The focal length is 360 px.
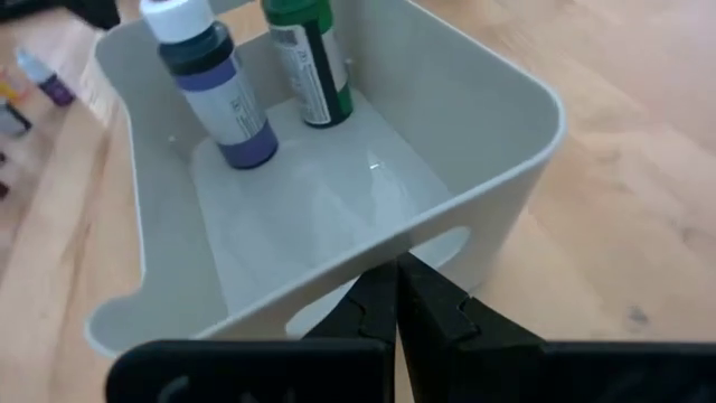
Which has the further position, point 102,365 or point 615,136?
point 615,136

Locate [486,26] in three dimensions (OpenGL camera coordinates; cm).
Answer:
(7.7, 10.8, -22.1)

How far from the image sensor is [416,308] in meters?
0.08

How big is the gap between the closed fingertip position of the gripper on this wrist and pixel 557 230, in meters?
0.08

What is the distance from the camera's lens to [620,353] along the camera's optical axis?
0.04 meters

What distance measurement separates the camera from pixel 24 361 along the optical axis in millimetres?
142

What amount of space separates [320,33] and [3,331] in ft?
0.64

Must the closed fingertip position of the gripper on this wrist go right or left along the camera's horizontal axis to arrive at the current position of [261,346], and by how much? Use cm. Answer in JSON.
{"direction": "left", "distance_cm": 2.0}

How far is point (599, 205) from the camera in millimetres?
147

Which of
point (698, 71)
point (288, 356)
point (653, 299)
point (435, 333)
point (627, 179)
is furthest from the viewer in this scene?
point (698, 71)

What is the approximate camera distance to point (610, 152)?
0.16 meters

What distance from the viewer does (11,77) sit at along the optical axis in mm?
259

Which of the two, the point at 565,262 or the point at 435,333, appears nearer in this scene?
the point at 435,333

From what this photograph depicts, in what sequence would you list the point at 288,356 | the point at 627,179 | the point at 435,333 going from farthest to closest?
the point at 627,179
the point at 435,333
the point at 288,356

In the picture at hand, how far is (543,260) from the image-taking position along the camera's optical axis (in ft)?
0.45

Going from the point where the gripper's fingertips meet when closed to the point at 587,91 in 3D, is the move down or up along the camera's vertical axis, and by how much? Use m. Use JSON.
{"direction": "up", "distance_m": 0.075}

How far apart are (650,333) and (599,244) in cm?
3.3

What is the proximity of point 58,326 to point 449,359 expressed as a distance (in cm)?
16.7

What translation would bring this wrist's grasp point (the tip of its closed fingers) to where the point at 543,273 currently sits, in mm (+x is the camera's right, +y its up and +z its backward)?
(58, -8, -27)

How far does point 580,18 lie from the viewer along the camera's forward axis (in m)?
0.21

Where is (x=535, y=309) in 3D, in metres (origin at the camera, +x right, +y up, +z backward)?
(0.063, -0.038, -0.130)

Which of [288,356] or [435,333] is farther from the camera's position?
[435,333]

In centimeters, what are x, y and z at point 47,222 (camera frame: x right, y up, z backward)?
(-15.7, -0.9, -18.0)

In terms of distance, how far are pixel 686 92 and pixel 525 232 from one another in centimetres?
11.4

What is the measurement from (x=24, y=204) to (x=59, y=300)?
0.229ft

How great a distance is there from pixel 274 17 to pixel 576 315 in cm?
18.5

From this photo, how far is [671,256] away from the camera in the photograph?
0.13 metres
